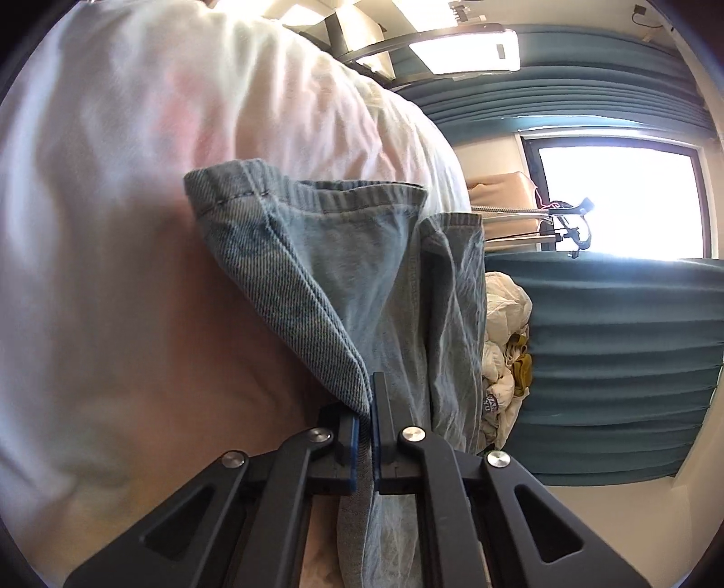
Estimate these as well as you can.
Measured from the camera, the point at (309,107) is 13.7cm away.
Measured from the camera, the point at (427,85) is 112.4cm away.
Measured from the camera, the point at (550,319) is 125.6cm away.
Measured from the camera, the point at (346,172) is 17.1cm away.
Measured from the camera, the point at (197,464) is 9.0cm away.
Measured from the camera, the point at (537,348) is 134.4cm away.
